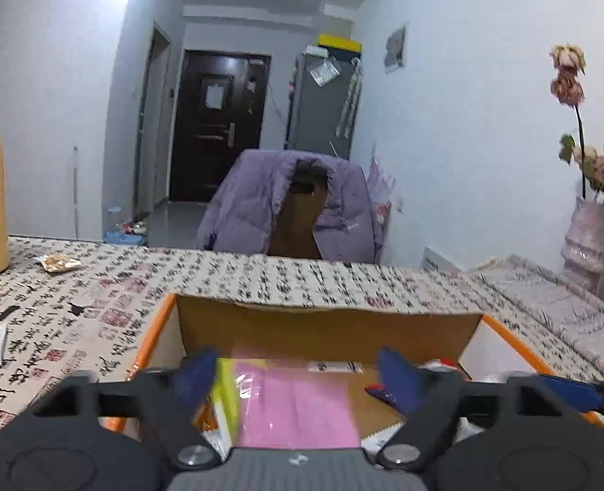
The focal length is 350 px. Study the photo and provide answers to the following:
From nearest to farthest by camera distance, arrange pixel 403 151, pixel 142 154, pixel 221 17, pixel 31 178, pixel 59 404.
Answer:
pixel 59 404, pixel 403 151, pixel 31 178, pixel 142 154, pixel 221 17

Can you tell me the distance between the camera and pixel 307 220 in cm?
120.6

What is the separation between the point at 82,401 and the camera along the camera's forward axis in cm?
7.0

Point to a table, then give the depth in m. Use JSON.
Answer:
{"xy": [254, 277], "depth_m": 0.548}

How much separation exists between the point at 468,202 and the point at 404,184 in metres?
0.64

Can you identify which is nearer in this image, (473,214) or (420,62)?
(473,214)

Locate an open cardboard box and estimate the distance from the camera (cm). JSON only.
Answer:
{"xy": [331, 323], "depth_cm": 32.7}

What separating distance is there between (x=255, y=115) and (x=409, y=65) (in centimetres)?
292.7

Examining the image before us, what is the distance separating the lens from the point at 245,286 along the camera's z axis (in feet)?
1.66

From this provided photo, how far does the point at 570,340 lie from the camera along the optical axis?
431 mm

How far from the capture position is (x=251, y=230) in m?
1.15

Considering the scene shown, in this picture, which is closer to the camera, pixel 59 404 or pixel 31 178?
pixel 59 404

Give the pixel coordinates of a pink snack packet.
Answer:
(297, 410)

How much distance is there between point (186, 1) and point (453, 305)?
466.1cm

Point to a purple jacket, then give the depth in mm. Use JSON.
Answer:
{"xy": [250, 201], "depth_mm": 1146}

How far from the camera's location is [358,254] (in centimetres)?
120.8

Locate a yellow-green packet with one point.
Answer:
(226, 393)

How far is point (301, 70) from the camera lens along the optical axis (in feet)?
9.18

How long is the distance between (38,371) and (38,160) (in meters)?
2.78

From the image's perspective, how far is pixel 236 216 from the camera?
1.14 meters

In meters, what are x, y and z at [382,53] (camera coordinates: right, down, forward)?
(0.608, -1.463, 2.337)

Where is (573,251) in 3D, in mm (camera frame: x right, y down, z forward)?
(605, 3, 616)
